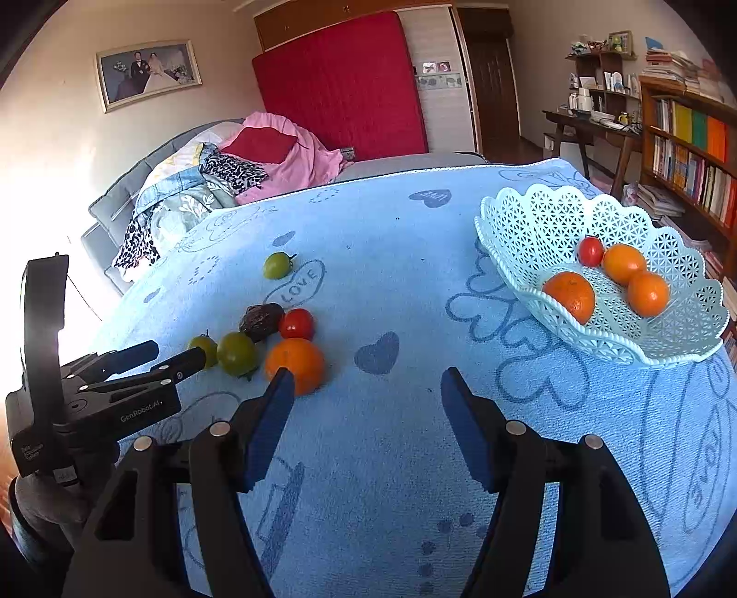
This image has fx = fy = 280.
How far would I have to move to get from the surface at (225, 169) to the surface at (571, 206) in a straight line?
144.8 centimeters
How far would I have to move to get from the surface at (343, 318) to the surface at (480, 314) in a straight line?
10.7 centimeters
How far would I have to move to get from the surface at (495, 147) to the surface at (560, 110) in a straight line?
189.8 centimeters
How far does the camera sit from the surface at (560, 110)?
167.3 centimeters
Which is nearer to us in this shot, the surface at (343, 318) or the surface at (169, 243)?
The surface at (343, 318)
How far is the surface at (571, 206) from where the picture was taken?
21.2 centimeters
